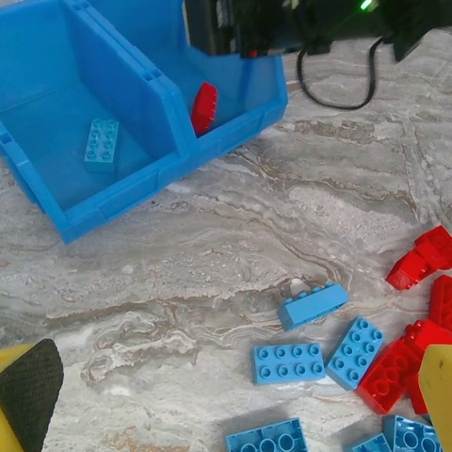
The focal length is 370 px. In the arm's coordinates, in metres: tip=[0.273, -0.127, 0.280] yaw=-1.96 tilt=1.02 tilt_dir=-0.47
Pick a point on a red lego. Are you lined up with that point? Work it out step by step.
Red lego: at (451, 294)
Spot straight below the gripper: (197, 431)
Gap right in the picture ~ 0.263 m
Gap up in the picture ~ 0.130 m
Picture right, in the arm's axes = (cos(yaw), sin(yaw)) = (cos(-1.96), sin(-1.96)) = (-0.379, -0.925)
Picture up, in the arm's axes = (-sin(yaw), cos(yaw)) = (0.925, -0.379)
Move = gap right * picture right + gap up * picture up = 0.263 * (-0.379, -0.925) + 0.130 * (0.925, -0.379) = (0.021, -0.293) m
Goal = tip + move = (0.273, -0.127) + (0.021, -0.293) = (0.294, -0.420) m
Length of the move = sqrt(0.021**2 + (-0.293)**2) = 0.294 m
Lined up (within 0.02 m)? 0.294 >= 0.02, so no
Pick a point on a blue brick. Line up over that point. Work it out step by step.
Blue brick: at (347, 364)
Spot straight below the gripper: (197, 431)
Gap right in the picture ~ 0.135 m
Gap up in the picture ~ 0.055 m
Picture right, in the arm's axes = (cos(yaw), sin(yaw)) = (cos(-1.96), sin(-1.96)) = (-0.379, -0.925)
Picture up, in the arm's axes = (-sin(yaw), cos(yaw)) = (0.925, -0.379)
Move = gap right * picture right + gap up * picture up = 0.135 * (-0.379, -0.925) + 0.055 * (0.925, -0.379) = (0.000, -0.146) m
Goal = tip + move = (0.273, -0.127) + (0.000, -0.146) = (0.273, -0.273) m
Length of the move = sqrt(0.000**2 + (-0.146)**2) = 0.146 m
Lined up before moving (within 0.02 m)? 0.146 >= 0.02, so no
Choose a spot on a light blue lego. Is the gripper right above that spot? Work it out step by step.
Light blue lego: at (297, 362)
Spot straight below the gripper: (197, 431)
Gap right in the picture ~ 0.088 m
Gap up in the picture ~ 0.057 m
Picture right, in the arm's axes = (cos(yaw), sin(yaw)) = (cos(-1.96), sin(-1.96)) = (-0.379, -0.925)
Picture up, in the arm's axes = (-sin(yaw), cos(yaw)) = (0.925, -0.379)
Move = gap right * picture right + gap up * picture up = 0.088 * (-0.379, -0.925) + 0.057 * (0.925, -0.379) = (0.019, -0.103) m
Goal = tip + move = (0.273, -0.127) + (0.019, -0.103) = (0.292, -0.230) m
Length of the move = sqrt(0.019**2 + (-0.103)**2) = 0.105 m
Lined up (within 0.02 m)? 0.105 >= 0.02, so no
